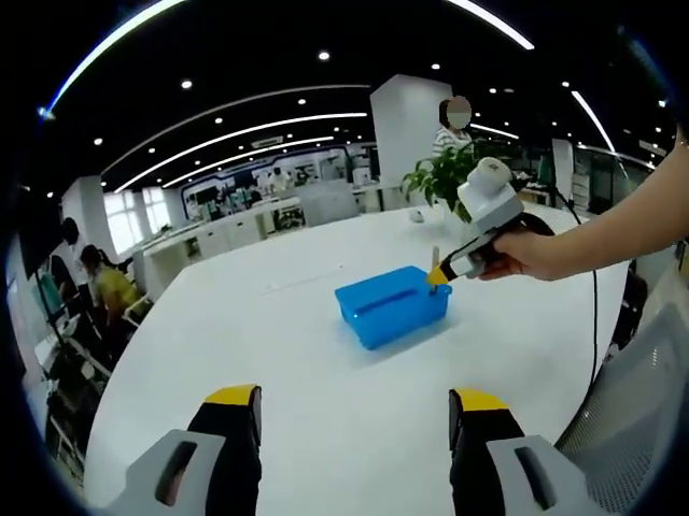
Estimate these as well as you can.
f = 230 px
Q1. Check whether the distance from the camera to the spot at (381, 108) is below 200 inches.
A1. Yes

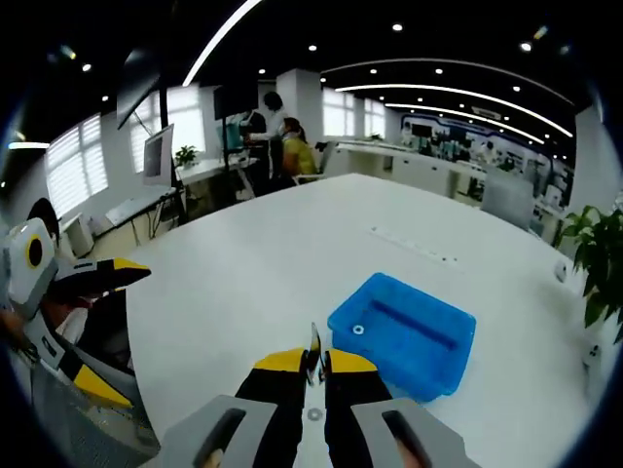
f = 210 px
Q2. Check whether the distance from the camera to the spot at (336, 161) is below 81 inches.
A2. No

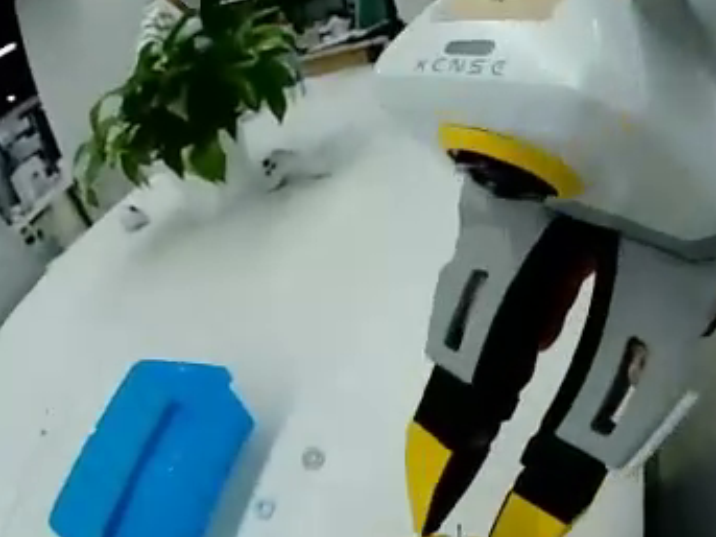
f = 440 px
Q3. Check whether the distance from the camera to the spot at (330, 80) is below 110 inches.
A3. Yes

